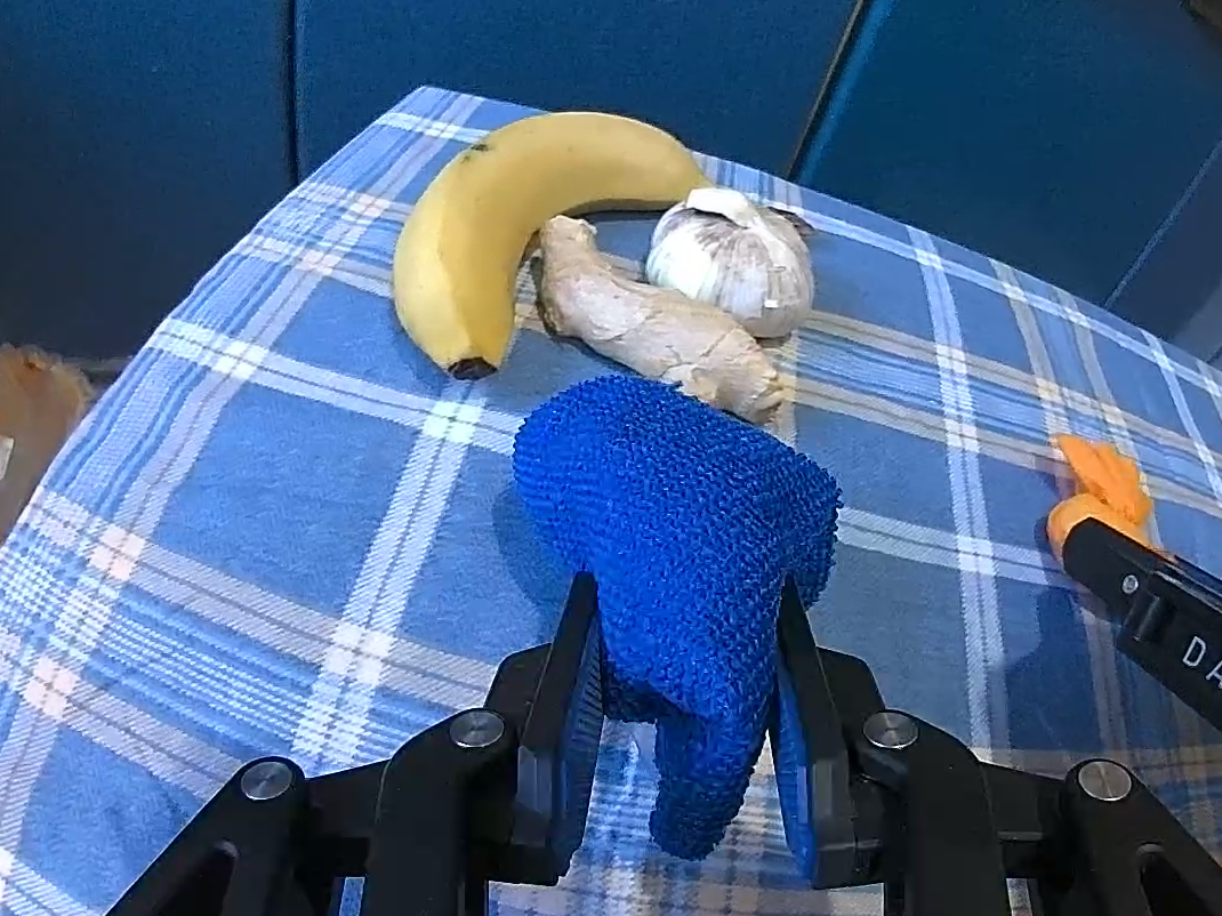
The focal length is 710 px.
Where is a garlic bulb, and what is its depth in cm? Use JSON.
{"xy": [729, 251], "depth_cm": 21.0}
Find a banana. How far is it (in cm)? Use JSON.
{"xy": [468, 231], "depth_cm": 18.5}
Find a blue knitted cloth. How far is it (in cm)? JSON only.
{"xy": [691, 515], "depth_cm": 10.7}
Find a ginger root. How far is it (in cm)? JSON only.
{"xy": [665, 335], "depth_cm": 19.3}
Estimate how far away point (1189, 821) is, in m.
0.15
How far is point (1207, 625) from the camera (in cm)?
10.4
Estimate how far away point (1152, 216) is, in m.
0.64
